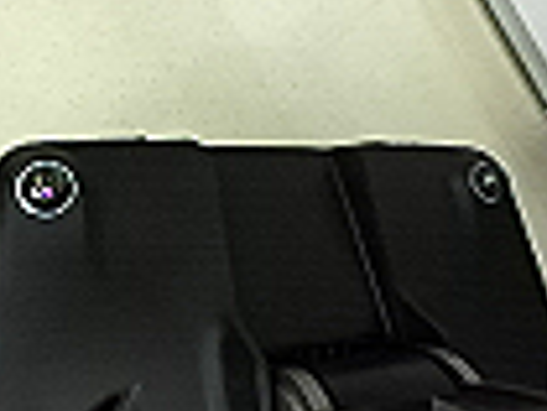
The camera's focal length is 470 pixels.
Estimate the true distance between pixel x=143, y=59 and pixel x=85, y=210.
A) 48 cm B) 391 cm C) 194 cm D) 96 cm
A)
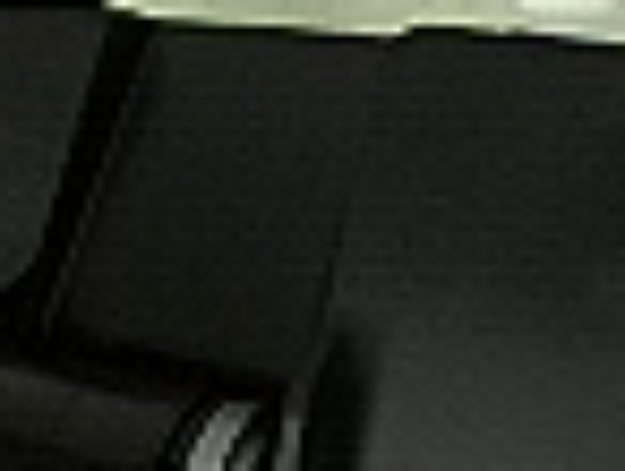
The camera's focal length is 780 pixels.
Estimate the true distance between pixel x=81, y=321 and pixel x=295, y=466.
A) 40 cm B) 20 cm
B)
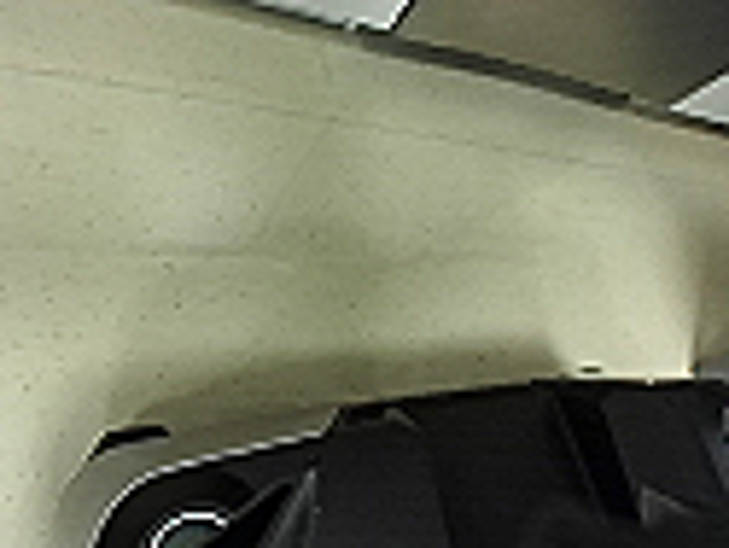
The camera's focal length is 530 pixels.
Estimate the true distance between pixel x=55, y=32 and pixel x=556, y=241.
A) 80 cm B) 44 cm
A)
